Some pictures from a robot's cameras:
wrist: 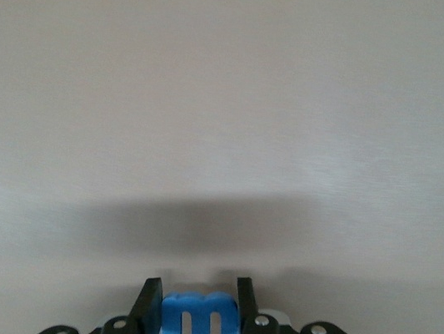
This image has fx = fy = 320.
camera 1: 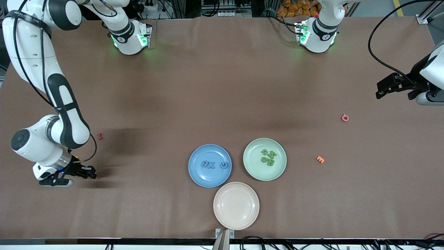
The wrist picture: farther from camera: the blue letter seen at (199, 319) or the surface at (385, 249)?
surface at (385, 249)
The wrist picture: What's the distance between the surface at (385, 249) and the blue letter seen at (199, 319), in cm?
10.3
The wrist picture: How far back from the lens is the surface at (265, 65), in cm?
18.7
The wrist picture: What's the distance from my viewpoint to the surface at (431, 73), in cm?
17.6
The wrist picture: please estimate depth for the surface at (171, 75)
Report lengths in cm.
19.3
